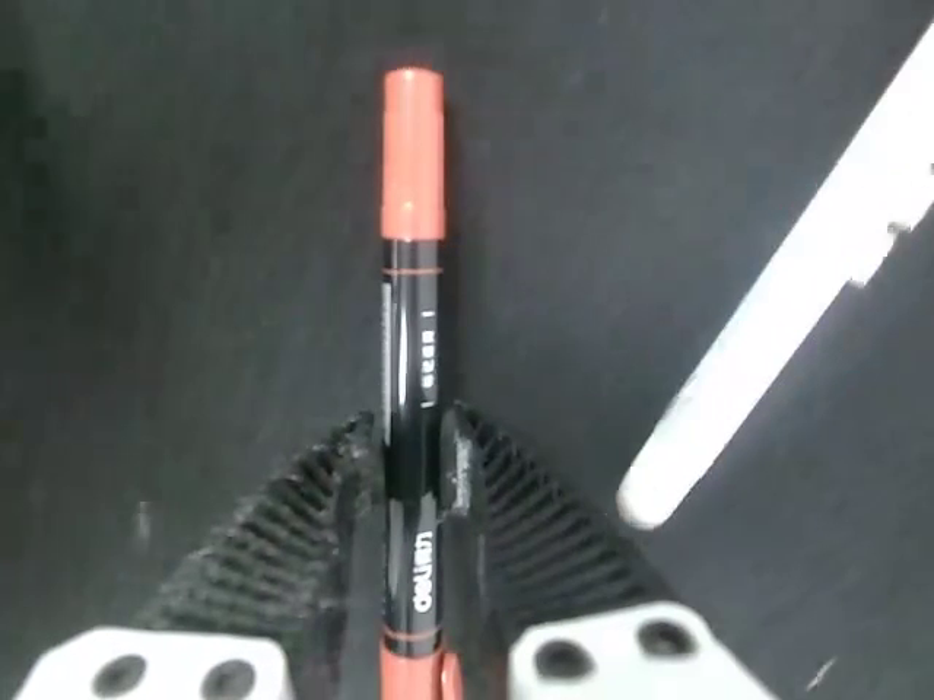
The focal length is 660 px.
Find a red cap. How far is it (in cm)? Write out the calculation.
Position in the image: (413, 117)
Endpoints: (413, 69), (413, 239)
Size in pixels = 239 − 69 = 170 px
True size ≈ 2.9 cm
Depth = focal length × true size / size in pixels = 660 × 2.9 / 170 = 11.3 cm
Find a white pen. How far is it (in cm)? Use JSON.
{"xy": [877, 193], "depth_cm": 12.3}
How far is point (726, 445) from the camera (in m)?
0.139
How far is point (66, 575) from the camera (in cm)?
15.4
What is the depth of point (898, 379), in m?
0.131
